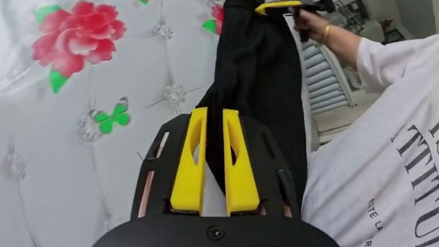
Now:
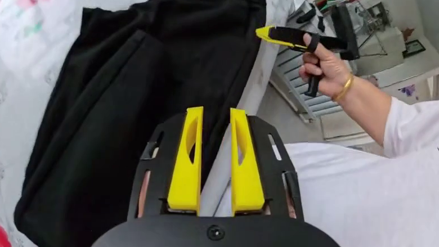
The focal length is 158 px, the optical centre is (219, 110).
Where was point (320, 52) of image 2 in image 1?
moved
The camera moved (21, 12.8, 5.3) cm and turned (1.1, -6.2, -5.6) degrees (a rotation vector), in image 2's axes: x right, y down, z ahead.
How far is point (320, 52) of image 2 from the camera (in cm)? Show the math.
Match in image 1: it moved, so can't triangulate
Depth ≈ 22.5 cm
